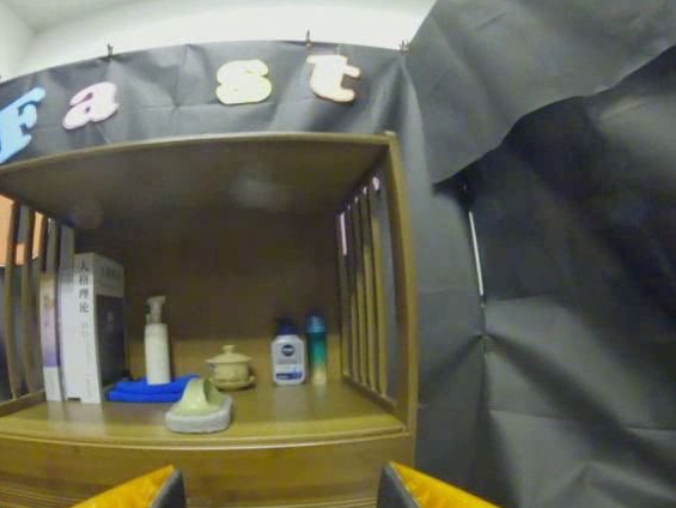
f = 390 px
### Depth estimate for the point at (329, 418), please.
roughly 43.1 centimetres

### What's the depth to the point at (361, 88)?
roughly 133.1 centimetres

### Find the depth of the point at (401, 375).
roughly 39.8 centimetres

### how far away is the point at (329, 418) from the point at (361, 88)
roughly 131.8 centimetres

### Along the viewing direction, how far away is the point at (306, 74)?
roughly 131.2 centimetres

